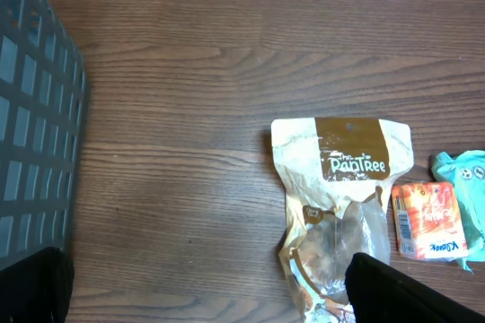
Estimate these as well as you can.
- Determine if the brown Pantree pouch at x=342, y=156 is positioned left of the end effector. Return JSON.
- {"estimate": false}
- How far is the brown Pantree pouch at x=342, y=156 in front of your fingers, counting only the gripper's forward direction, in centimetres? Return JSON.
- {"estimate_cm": 17.8}
